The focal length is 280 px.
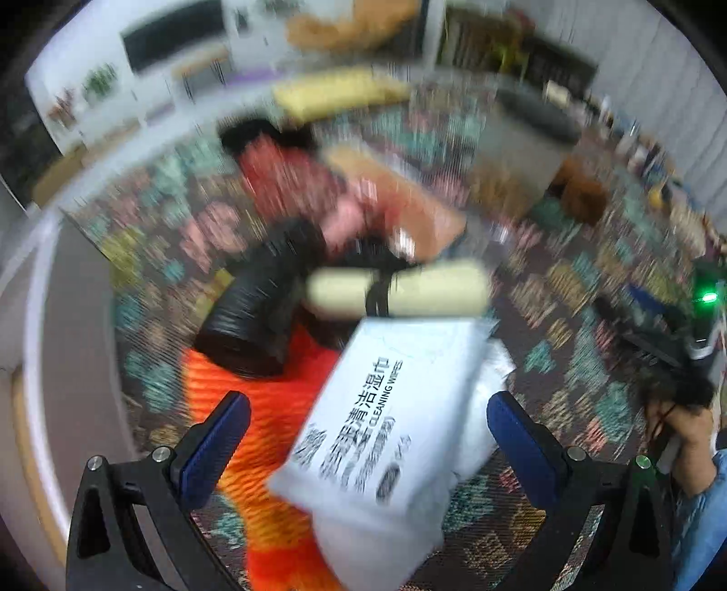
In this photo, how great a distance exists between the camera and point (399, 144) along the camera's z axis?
0.301 m

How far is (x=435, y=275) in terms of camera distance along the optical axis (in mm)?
150

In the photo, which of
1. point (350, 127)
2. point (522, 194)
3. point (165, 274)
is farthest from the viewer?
point (350, 127)

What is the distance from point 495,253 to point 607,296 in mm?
159

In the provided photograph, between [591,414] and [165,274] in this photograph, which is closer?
[591,414]

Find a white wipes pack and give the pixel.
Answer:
[386,423]

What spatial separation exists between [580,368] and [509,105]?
0.242 m

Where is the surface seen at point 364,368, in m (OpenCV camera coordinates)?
(-0.002, 0.028, 0.141)

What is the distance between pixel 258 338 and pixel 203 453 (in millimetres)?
66

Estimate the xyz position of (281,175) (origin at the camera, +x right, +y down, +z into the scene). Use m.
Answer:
(-0.070, -0.112, 0.200)

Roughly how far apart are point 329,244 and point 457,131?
0.979 feet

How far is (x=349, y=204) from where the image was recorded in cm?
20.3

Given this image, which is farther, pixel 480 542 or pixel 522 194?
pixel 522 194

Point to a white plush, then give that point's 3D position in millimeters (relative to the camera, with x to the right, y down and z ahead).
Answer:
[481, 395], at (61, 44, 138)

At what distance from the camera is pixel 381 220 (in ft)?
0.700

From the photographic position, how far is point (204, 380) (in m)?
0.140

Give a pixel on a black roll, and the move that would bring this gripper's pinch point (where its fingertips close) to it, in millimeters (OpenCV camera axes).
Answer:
(258, 309), offset (-52, -36, -3)

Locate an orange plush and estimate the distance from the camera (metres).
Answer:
(268,409), 0.137 metres

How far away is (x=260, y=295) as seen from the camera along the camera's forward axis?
0.433 feet

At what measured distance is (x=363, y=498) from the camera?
0.105 m

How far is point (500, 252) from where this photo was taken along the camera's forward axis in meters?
0.243
